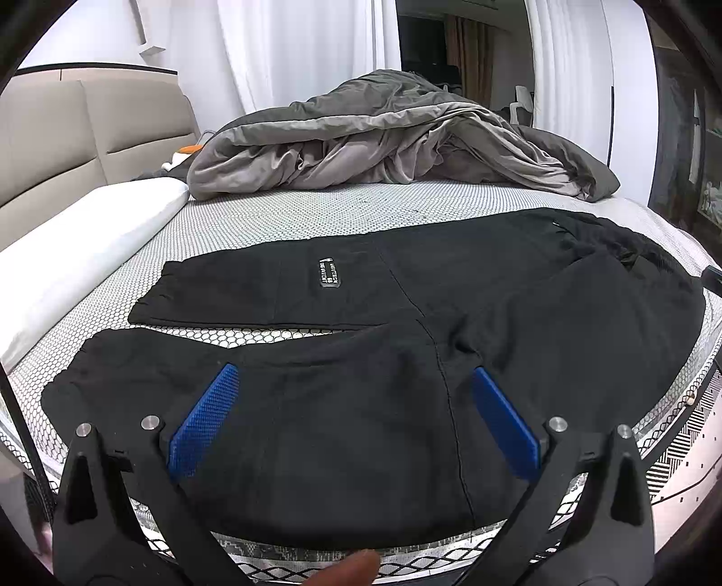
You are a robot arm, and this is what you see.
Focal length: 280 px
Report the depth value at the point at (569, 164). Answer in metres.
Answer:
0.692 m
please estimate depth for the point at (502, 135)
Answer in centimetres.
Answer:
59.2 cm
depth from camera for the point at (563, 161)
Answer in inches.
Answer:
27.7 in
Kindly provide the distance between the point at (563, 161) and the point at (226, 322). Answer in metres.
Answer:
1.111 m
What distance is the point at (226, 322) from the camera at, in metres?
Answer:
0.258 m
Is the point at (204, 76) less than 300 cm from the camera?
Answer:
yes
